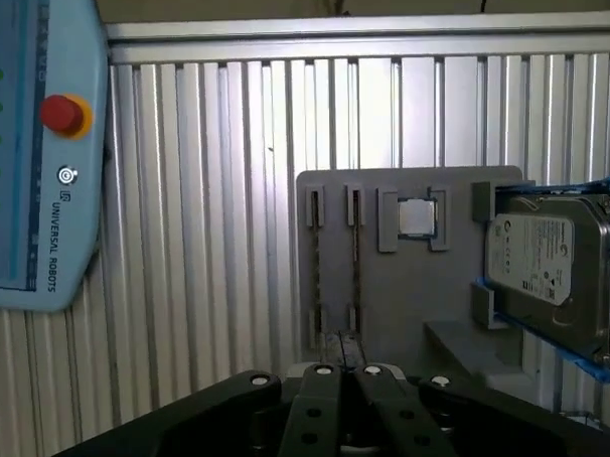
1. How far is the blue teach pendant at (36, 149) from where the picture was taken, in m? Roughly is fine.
0.34
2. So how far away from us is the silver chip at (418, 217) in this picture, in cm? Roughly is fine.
35
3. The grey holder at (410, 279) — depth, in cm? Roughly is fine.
37
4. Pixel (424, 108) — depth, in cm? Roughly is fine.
36
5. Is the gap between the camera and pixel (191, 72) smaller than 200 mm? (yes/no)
No
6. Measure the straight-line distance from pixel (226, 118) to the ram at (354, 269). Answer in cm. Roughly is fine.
18
